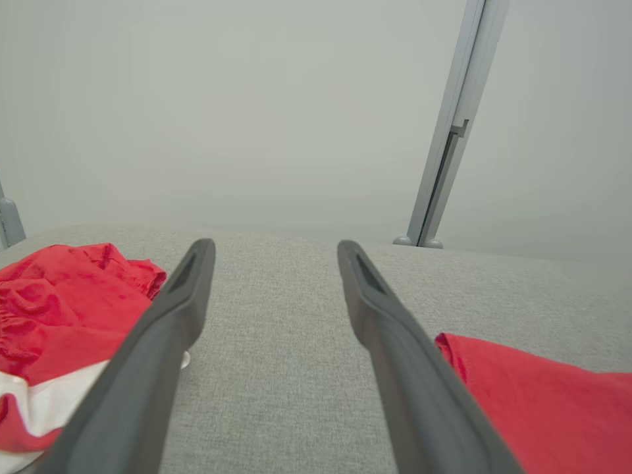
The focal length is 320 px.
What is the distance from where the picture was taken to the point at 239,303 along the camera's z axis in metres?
0.29

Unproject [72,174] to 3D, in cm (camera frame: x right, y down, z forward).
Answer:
(-55.3, -14.3, 67.5)

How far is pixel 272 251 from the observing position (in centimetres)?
38.7

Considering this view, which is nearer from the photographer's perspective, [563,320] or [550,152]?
[563,320]

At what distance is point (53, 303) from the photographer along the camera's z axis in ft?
0.71

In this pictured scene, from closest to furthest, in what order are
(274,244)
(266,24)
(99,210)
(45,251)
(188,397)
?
(188,397)
(45,251)
(274,244)
(266,24)
(99,210)

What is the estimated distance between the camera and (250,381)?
8.60 inches

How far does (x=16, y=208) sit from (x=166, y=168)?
1.404ft

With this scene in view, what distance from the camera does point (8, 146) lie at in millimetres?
644

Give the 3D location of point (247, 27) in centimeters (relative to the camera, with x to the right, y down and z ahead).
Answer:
(-12.2, -37.7, 55.4)

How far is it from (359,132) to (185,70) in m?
0.36

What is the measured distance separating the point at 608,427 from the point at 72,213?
3.077ft

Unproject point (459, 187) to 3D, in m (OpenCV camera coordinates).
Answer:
(0.298, -0.102, 0.693)

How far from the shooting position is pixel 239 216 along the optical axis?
2.372ft

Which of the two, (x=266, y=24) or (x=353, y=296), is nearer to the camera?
(x=353, y=296)

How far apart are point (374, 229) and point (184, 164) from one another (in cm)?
44.4

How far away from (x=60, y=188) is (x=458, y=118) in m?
0.88

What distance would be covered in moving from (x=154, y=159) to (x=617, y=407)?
2.461 ft

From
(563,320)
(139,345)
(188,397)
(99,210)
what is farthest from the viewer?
(99,210)

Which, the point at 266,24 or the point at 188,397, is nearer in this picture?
the point at 188,397

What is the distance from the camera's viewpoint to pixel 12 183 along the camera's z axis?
2.250 feet

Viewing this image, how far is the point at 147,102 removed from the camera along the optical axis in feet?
2.00

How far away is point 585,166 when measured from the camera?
0.67 m
